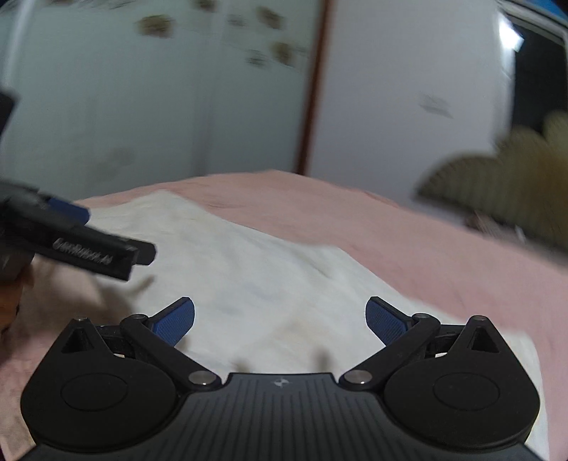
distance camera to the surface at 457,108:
45.7 in
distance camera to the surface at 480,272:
17.0 in
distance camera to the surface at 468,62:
40.0 in
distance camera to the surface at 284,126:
60.2 in
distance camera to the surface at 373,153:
61.1 in
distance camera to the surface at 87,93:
21.2 in
